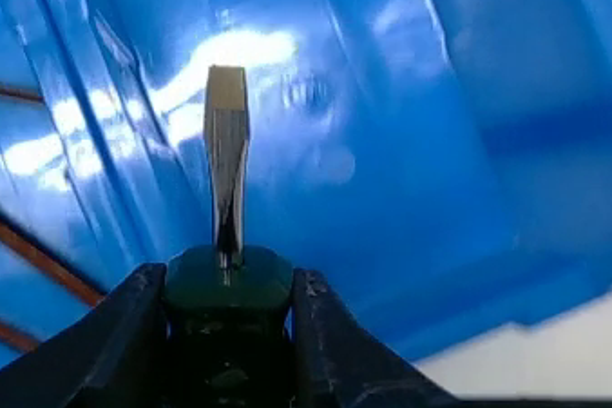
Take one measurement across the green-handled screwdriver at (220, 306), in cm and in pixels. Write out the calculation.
Actual span ≈ 2.1 cm
Opposite edges: (167, 306), (286, 306)
Span in the image = 286 − 167 = 119 px
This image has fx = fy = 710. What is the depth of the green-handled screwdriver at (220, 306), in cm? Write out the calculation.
Depth = focal length × actual span / span in the image = 710 × 2.1 / 119 = 12.5 cm
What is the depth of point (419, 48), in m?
0.305
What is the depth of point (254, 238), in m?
0.304
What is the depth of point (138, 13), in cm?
29.8
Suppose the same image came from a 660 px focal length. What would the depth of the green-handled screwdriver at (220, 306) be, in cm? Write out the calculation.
Depth = focal length × actual span / span in the image = 660 × 2.1 / 119 = 11.6 cm
